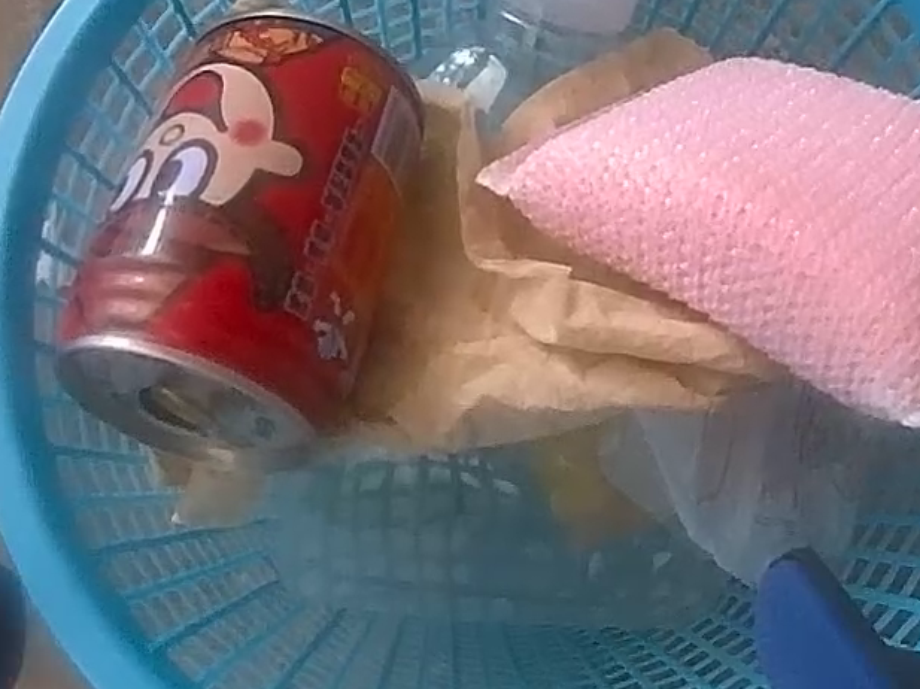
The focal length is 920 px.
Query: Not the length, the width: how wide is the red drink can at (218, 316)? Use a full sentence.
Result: The red drink can at (218, 316) is approximately 5.8 centimetres in width.
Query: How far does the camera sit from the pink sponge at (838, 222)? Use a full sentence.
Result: The scene depth at the pink sponge at (838, 222) is 15.0 centimetres.
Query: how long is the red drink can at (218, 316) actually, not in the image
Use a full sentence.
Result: The object referred to as the red drink can at (218, 316) is roughly 9.9 centimetres long.
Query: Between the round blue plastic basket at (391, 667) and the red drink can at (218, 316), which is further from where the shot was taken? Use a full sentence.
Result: Comparing the round blue plastic basket at (391, 667) and the red drink can at (218, 316), the more distant object is the round blue plastic basket.
